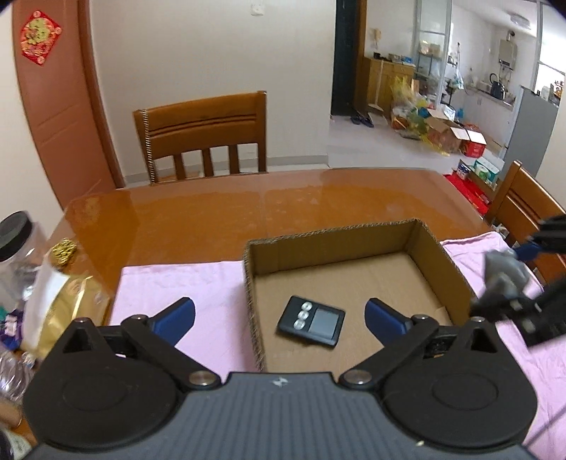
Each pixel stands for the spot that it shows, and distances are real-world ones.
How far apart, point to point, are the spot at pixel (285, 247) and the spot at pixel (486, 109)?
186.8 in
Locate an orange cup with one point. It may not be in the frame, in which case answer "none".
none
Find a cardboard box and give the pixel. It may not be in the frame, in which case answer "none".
(353, 235)
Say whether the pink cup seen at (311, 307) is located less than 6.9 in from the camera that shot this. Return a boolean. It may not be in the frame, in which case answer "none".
none
